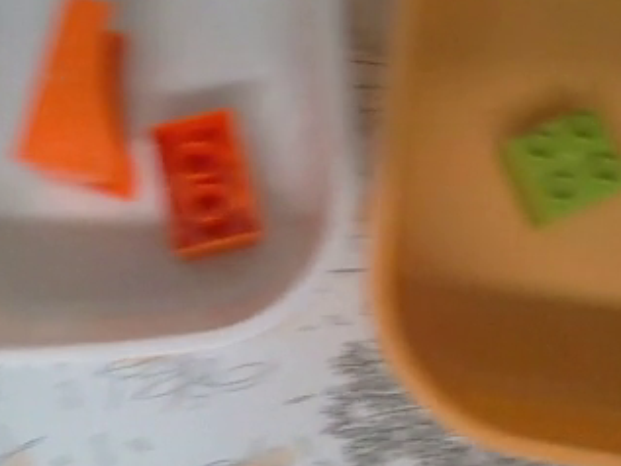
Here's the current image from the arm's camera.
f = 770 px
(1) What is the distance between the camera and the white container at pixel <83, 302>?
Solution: About 281 millimetres
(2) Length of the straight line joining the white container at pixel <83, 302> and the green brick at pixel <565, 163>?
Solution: About 179 millimetres
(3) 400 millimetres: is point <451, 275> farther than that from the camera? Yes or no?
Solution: No
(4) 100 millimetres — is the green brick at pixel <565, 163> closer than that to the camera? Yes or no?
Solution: No
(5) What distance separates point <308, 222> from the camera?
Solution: About 291 millimetres
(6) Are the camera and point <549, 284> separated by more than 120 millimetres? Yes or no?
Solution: Yes
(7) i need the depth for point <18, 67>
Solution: About 298 millimetres
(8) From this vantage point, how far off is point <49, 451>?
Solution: About 272 millimetres
